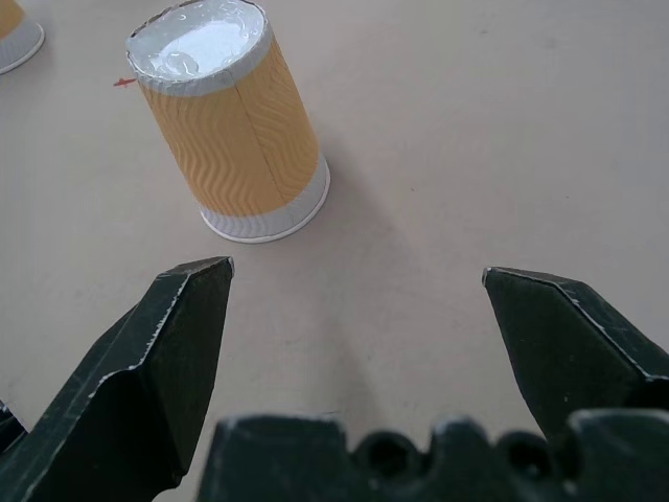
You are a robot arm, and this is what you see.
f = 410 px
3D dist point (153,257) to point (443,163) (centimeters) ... 15.7
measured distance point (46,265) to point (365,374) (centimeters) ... 17.5
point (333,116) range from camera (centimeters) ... 24.7
